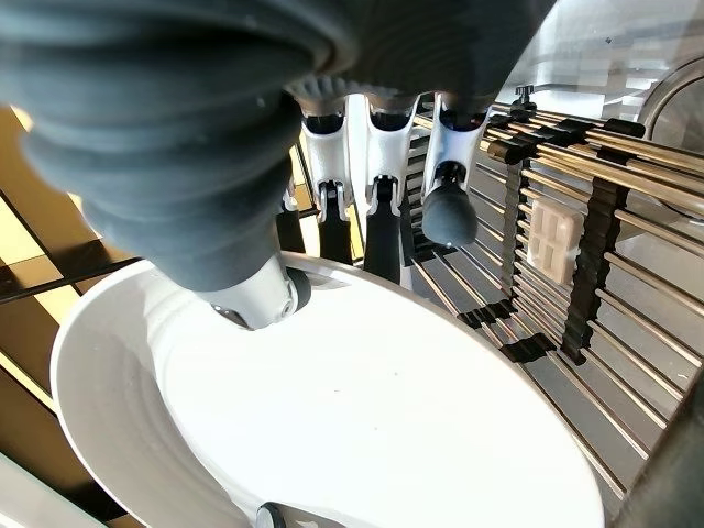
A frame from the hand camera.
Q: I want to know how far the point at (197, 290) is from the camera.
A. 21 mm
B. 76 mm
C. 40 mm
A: B.
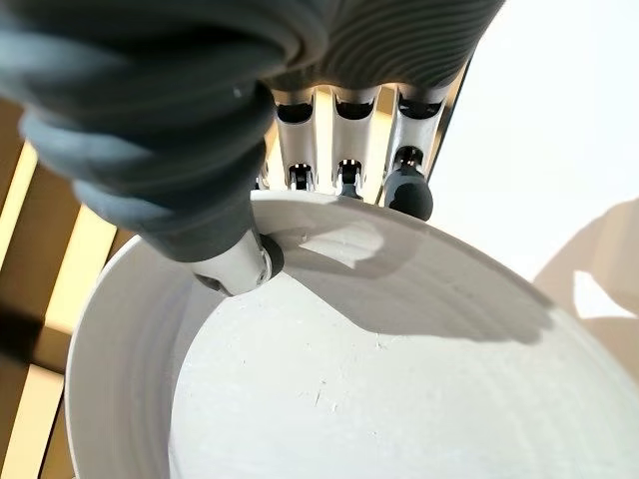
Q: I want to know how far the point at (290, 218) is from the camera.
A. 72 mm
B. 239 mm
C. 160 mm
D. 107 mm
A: D.
